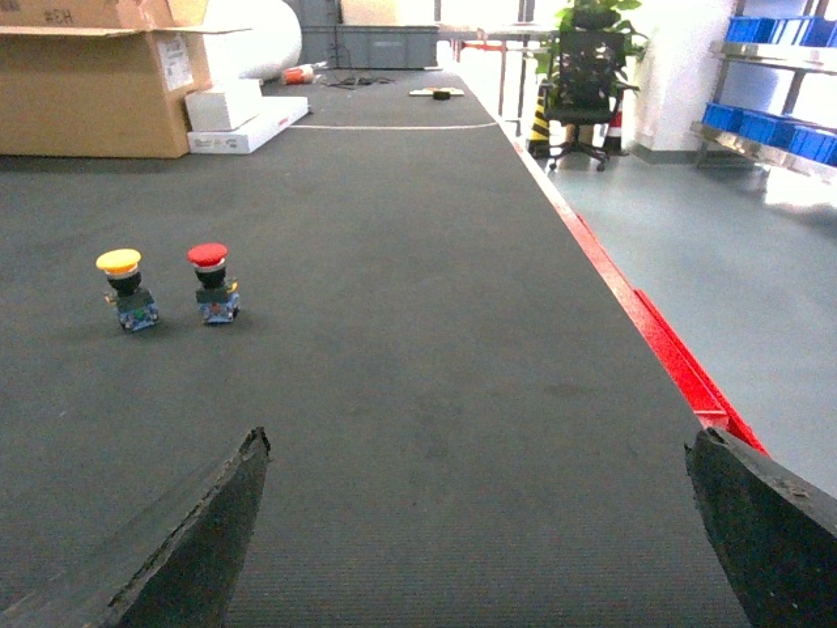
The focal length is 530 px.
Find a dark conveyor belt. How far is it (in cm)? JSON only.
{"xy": [478, 428], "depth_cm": 42.3}
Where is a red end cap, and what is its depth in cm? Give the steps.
Pixel: (204, 255)
Edges: (187, 255), (225, 255)
Span in the image = 225 - 187 = 38 px
True span: about 3.7 cm
Depth = focal length * true span / span in the image = 530 * 3.7 / 38 = 51.6 cm
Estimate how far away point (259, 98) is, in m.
1.369
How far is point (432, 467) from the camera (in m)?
0.387
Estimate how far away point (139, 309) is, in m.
0.531
